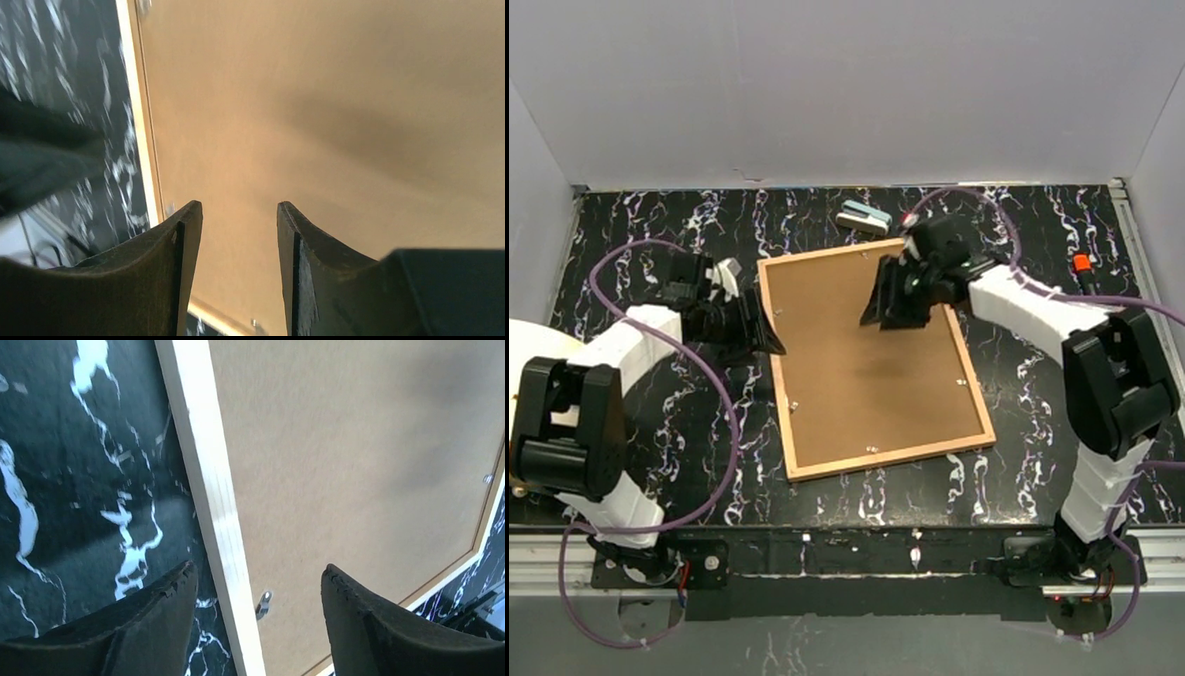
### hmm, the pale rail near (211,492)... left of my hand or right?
Left for the pale rail near (211,492).

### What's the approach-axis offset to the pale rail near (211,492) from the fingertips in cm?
About 3 centimeters along the axis.

